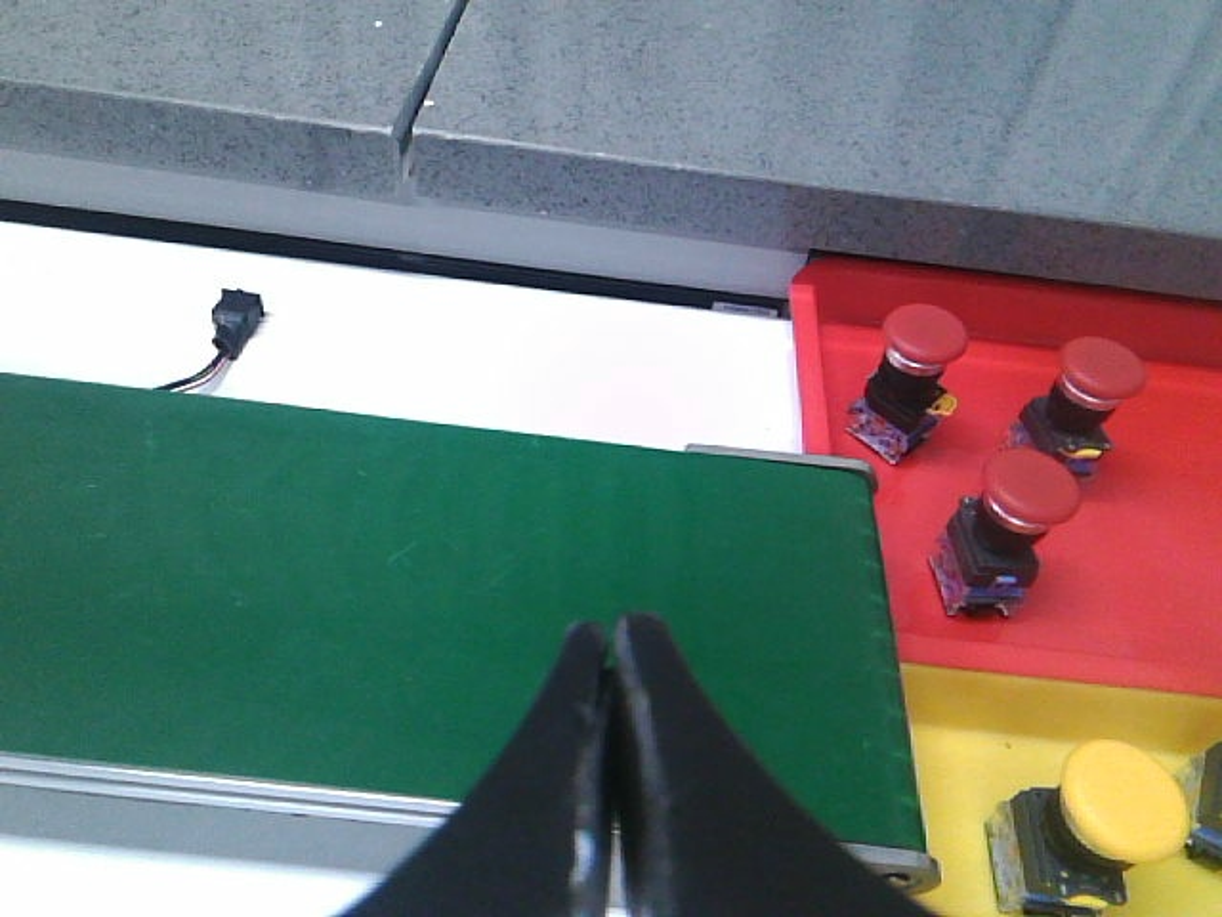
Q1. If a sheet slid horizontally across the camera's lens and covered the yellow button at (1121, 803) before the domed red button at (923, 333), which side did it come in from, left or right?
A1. Right.

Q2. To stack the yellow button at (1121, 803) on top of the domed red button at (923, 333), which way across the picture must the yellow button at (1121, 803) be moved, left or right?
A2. Left.

